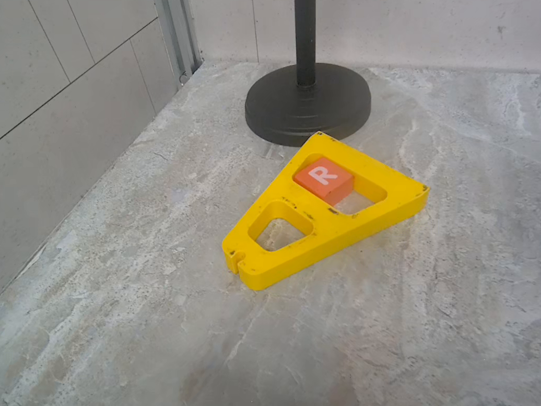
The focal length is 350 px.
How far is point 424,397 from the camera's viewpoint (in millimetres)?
154

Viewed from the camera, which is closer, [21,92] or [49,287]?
[49,287]

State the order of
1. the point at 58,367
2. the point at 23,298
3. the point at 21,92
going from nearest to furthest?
the point at 58,367 < the point at 23,298 < the point at 21,92

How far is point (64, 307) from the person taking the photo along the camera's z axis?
20.8cm

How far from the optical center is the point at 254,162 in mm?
282

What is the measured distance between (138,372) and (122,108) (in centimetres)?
26.6

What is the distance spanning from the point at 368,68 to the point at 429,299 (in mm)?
254

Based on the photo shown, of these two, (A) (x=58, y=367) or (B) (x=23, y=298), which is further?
(B) (x=23, y=298)

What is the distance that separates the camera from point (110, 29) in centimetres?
33.2

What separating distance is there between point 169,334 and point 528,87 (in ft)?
1.118

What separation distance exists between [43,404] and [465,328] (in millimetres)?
215

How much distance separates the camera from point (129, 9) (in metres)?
0.348

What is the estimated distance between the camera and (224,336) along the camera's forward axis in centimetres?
18.3

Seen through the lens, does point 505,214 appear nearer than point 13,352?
No

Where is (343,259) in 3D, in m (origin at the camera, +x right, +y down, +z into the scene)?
(0.043, 0.032, 0.207)

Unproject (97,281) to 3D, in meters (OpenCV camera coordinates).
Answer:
(-0.110, 0.048, 0.218)

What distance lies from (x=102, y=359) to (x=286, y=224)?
0.425 ft

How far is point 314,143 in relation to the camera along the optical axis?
0.266 m

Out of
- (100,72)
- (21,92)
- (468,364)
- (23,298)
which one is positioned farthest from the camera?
(100,72)

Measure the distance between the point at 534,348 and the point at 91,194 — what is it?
302 mm

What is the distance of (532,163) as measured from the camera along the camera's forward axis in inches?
9.71

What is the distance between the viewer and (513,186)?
233 mm

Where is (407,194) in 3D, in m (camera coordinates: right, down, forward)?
(0.084, -0.004, 0.219)
